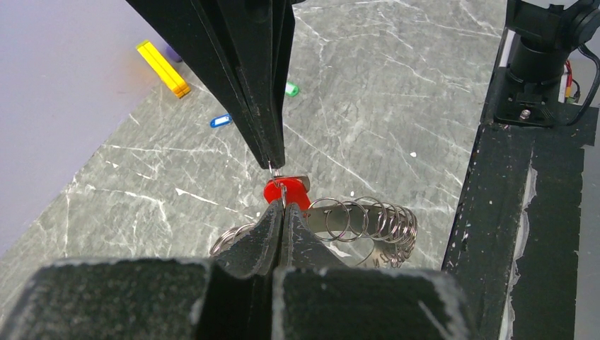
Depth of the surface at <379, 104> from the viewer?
51.4 cm

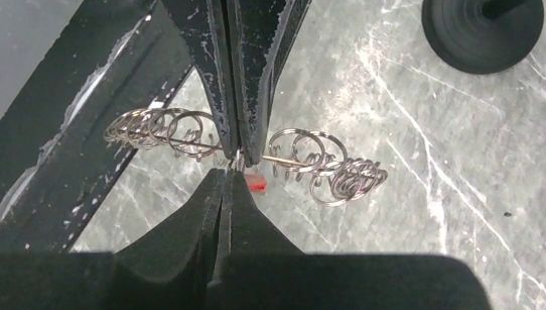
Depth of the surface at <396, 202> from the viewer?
41.8 cm

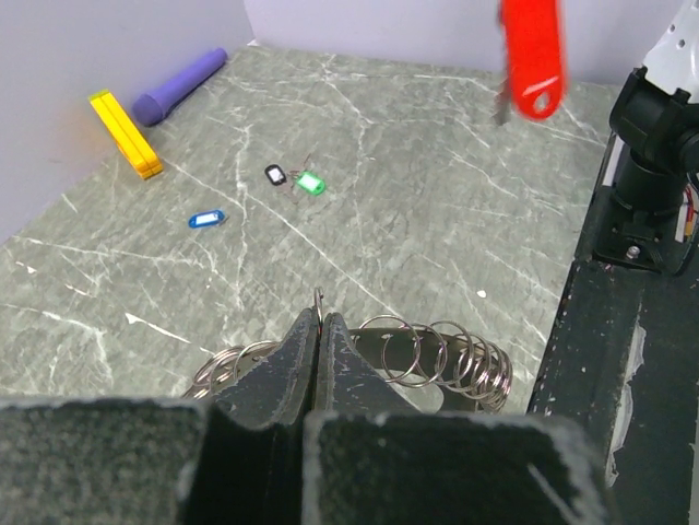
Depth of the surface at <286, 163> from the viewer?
67.6 cm

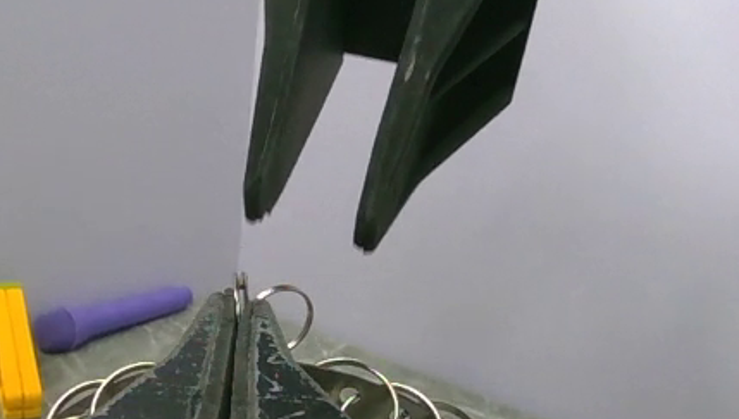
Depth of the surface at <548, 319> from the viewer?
82.4 cm

